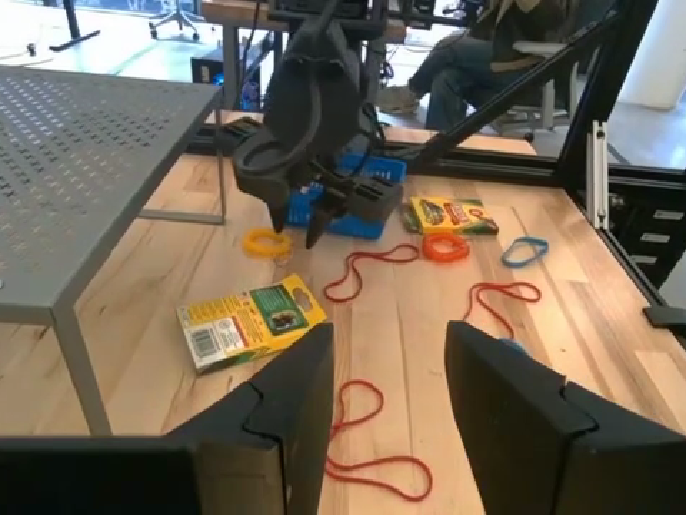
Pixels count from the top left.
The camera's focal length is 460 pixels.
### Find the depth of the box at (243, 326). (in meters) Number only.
0.390

